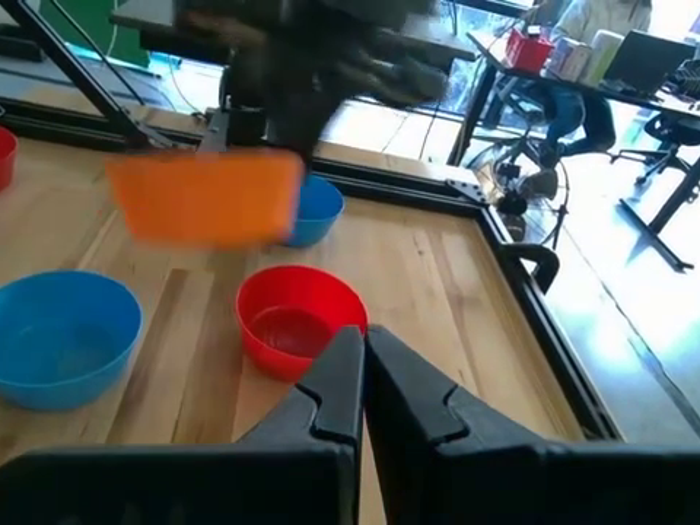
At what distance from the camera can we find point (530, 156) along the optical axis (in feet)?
11.201

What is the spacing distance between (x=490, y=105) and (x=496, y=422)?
12.568 feet

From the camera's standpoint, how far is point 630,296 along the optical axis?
2529 millimetres

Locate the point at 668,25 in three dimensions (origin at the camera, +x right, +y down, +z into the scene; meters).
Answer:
(2.262, -1.690, 3.510)

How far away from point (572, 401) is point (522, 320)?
119 mm

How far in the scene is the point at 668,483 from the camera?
0.037 m

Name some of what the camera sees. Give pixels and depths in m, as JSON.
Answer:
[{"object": "small red plastic bowl", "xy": [301, 317], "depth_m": 0.474}]

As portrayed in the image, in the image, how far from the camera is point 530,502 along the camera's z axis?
0.040 metres

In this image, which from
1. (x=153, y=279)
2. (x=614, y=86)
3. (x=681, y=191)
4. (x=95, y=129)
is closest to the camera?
(x=153, y=279)

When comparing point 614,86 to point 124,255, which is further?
point 614,86

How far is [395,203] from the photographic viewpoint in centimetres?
72.6

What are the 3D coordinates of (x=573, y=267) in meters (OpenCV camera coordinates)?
(1.201, 0.028, 2.628)

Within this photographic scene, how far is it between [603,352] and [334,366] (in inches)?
90.67

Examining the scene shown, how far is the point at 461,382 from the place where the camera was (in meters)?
0.464

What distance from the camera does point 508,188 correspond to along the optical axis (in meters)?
2.240

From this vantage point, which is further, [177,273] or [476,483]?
[177,273]

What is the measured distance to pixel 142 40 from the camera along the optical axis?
1002 mm

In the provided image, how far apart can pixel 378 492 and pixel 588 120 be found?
3.404 m
